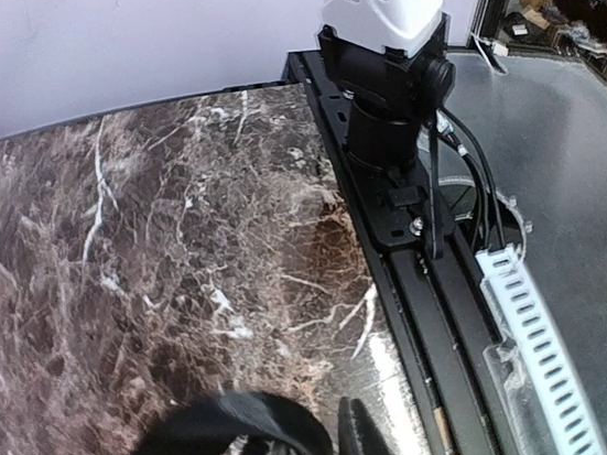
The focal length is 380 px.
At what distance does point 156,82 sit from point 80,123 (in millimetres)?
121

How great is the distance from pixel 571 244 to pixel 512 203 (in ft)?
0.23

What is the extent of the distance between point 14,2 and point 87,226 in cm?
30.5

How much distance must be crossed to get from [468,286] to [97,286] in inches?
11.20

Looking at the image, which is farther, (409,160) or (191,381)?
(409,160)

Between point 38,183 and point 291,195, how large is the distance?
26.6 cm

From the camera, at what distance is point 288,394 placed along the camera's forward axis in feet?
0.73

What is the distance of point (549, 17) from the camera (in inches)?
92.02

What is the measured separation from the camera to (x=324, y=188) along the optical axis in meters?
0.32

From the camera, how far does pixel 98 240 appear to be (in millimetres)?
286

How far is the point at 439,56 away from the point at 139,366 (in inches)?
11.22

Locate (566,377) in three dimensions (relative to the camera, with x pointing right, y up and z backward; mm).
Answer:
(192, -111, -216)

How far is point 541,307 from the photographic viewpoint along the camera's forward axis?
0.25 meters

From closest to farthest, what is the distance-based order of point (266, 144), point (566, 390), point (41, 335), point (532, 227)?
1. point (566, 390)
2. point (41, 335)
3. point (532, 227)
4. point (266, 144)

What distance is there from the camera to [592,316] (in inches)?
9.55

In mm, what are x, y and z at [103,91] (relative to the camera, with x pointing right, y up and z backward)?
(-270, 180, -436)

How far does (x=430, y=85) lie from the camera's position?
0.22 m

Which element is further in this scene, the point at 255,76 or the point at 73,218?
the point at 255,76

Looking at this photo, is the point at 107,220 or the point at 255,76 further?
the point at 255,76

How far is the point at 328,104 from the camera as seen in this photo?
0.38 meters

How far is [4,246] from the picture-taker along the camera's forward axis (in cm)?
27.8

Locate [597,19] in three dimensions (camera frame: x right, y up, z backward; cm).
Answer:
(225.8, 157.1, -196.3)

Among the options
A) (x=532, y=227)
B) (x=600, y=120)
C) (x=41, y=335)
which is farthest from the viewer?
(x=600, y=120)
